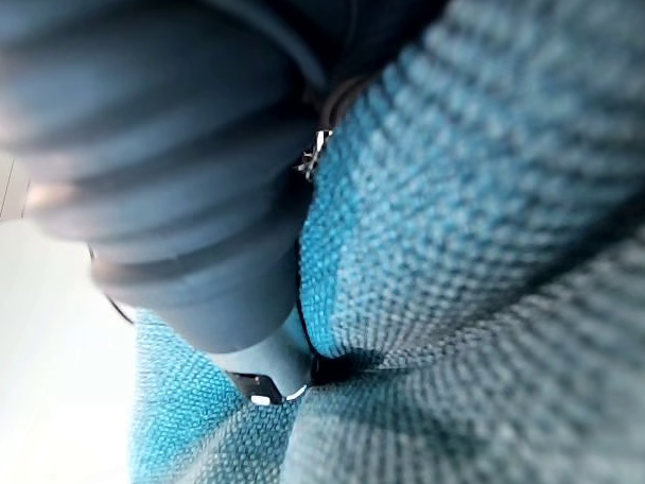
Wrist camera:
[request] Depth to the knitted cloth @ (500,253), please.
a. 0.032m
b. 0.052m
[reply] b.
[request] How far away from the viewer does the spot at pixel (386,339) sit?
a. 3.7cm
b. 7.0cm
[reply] b.
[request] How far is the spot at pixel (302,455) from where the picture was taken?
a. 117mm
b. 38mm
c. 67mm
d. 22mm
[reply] c.
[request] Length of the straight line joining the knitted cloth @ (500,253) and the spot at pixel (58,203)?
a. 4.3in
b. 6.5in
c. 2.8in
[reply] c.
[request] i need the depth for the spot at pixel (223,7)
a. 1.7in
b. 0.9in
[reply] a.
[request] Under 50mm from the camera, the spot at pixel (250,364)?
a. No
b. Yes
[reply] a.
